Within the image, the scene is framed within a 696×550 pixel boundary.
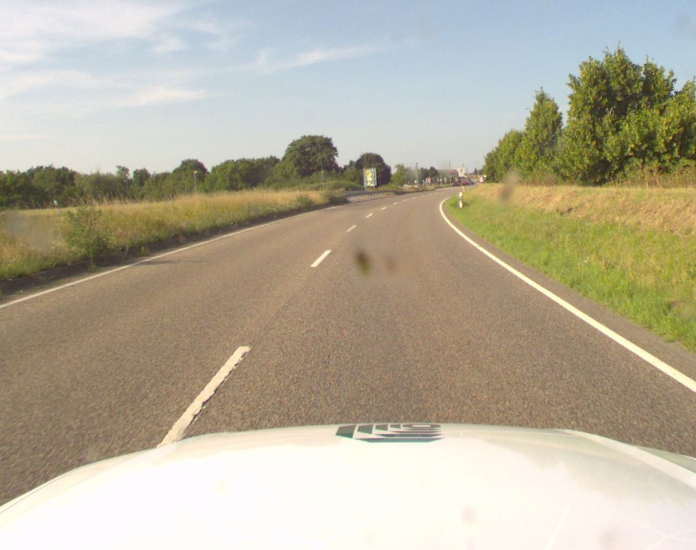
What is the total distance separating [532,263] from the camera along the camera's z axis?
38.4ft

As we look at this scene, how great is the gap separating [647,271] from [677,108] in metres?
15.2

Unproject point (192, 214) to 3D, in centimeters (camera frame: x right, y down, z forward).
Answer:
(-537, -216, 2249)

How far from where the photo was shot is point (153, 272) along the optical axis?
11.7 meters

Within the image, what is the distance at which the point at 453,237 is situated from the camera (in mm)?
18102

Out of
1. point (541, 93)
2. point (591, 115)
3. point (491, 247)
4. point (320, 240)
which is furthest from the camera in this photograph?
point (541, 93)

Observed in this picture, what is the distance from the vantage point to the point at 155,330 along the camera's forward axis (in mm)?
6946

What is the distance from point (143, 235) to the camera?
51.6ft

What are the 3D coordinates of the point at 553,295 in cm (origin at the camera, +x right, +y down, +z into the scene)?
(276, 25, 856)

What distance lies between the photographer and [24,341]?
6.57 metres

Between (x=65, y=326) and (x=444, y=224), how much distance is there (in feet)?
58.5

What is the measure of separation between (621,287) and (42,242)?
1021 centimetres

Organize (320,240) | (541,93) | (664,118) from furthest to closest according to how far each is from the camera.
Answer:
1. (541,93)
2. (664,118)
3. (320,240)

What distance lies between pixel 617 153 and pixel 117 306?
59.4 feet

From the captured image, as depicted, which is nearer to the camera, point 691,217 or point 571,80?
point 691,217

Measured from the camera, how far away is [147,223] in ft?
57.0

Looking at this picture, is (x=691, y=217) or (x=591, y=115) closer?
(x=691, y=217)

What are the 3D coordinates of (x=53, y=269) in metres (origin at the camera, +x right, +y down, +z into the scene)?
(-4.99, -0.16, 11.23)

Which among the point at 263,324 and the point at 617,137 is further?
the point at 617,137

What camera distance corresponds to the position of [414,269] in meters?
11.5

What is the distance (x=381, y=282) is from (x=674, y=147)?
52.0 ft

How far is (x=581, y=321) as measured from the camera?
7.05 metres

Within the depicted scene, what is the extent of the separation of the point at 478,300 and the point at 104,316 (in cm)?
456
